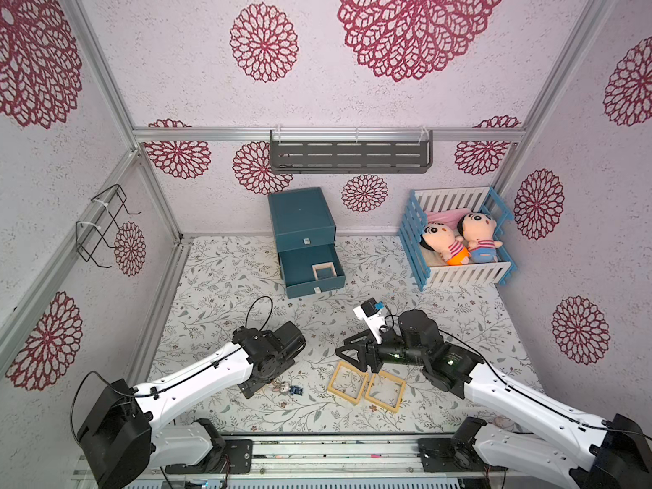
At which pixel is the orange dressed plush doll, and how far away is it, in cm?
(452, 249), 104.3 cm
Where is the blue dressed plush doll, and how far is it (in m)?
(476, 228), 1.041 m
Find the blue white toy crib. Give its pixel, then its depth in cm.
(456, 236), 108.9 cm
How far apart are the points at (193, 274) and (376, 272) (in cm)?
65.9
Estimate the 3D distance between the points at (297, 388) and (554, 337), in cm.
73.3
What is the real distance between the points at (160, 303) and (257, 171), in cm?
56.2
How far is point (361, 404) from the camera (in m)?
0.839
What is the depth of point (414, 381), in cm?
87.8
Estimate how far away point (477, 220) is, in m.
1.033
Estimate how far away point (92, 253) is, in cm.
74.9
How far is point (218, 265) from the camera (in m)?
1.150
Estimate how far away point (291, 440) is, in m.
0.788
